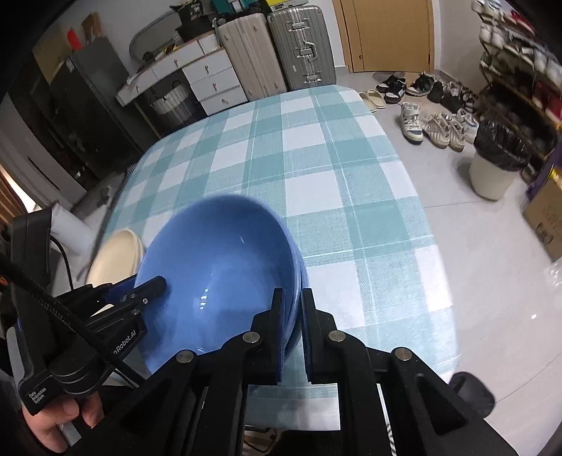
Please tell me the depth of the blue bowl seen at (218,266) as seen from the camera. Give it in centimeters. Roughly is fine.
Looks like 21 centimeters.
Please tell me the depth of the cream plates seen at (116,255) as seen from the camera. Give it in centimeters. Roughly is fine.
Looks like 34 centimeters.
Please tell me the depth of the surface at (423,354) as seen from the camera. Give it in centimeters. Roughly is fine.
Looks like 17 centimeters.
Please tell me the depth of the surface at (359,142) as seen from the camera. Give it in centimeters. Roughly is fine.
Looks like 33 centimeters.
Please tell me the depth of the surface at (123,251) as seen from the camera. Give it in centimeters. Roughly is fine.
Looks like 33 centimeters.
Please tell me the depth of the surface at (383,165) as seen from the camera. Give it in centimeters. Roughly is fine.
Looks like 30 centimeters.
